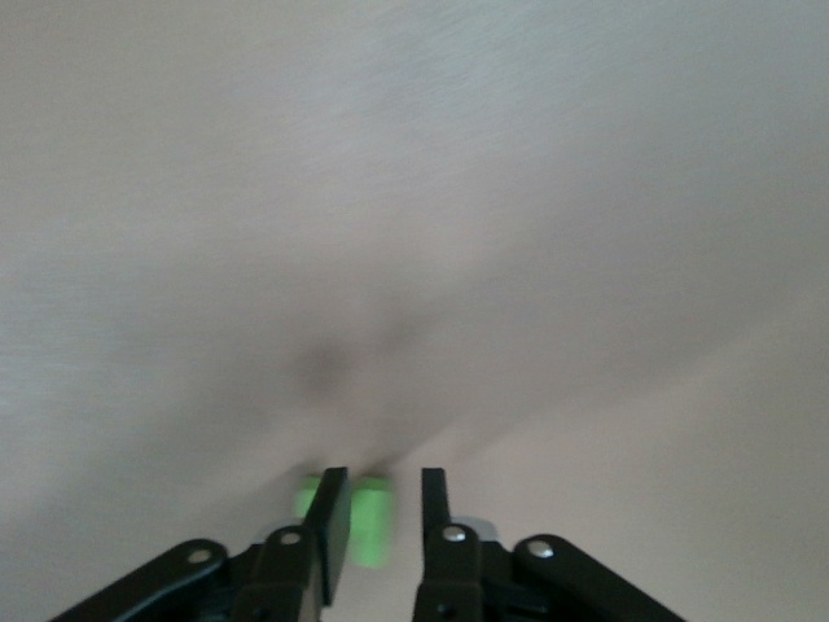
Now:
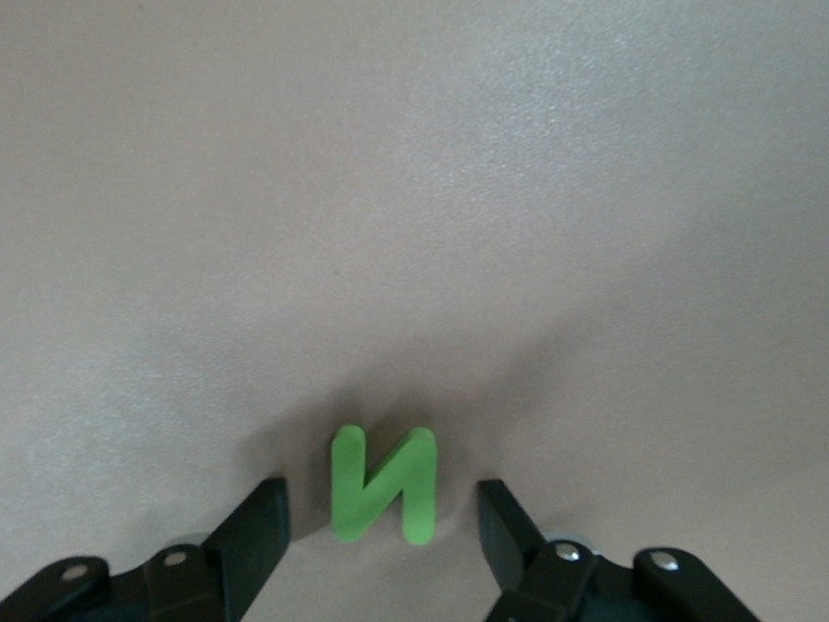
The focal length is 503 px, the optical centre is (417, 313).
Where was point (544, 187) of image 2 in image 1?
[483, 291]
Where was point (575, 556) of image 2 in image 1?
on the gripper
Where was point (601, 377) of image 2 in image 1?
[514, 434]
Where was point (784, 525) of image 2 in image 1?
[629, 531]
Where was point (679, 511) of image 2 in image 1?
[561, 526]
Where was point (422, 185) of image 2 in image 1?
[386, 286]
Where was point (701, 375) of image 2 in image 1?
[585, 431]
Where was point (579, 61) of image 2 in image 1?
[518, 193]
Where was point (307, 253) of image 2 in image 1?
[285, 338]
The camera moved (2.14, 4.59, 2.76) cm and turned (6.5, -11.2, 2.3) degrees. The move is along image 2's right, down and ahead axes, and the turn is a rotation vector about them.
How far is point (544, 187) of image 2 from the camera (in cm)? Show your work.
Match in image 1: (483, 291)
Lens distortion: small
With the camera's turn undone = (483, 291) rotated by (-6.5, 11.2, -2.3) degrees = (587, 344)
Parallax in y = 344 - 187 = 157 px
Pixels from centre = 344 - 313 = 31 px
Depth = (focal length · move down - pixels from centre · move ahead) / parallax = (503 · 4.59 - 31 · 2.76) / 157 = (2308.77 - 85.56) / 157 = 2223.21 / 157 = 14.2 cm
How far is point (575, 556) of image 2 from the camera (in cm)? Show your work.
Match in image 1: it moves with the camera, so can't triangulate
Depth ≈ 10.9 cm
